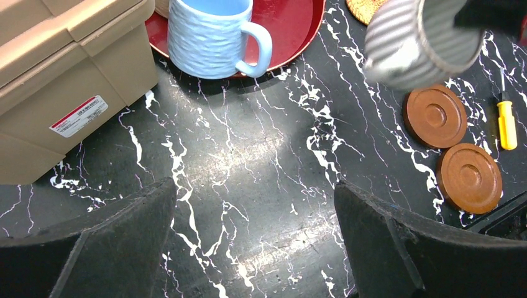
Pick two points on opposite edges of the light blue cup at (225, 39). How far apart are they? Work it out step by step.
True size ≈ 12.3 cm
Opposite edges: (168, 39), (271, 39)
Apparent size = 271 − 168 = 103 px
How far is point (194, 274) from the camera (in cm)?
32.4
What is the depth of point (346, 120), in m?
0.404
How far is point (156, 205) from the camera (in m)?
0.122
